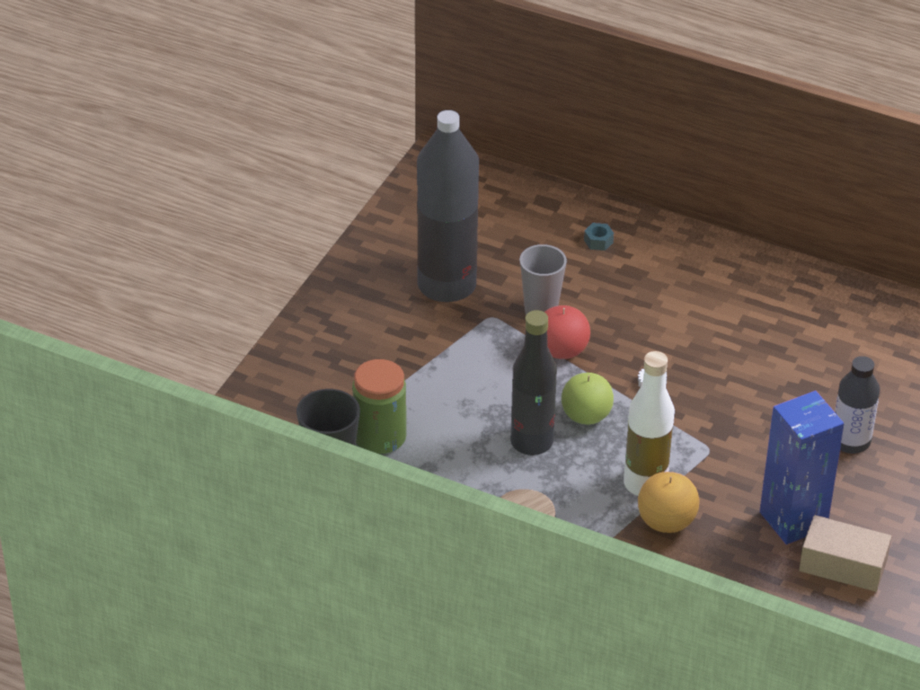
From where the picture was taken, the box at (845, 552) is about 3.37 m away.
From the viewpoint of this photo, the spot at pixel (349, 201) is 5.41 m away.
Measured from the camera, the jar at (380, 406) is 3.49 m away.
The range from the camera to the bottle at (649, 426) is 3.41 m.
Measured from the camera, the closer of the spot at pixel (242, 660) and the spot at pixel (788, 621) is the spot at pixel (788, 621).
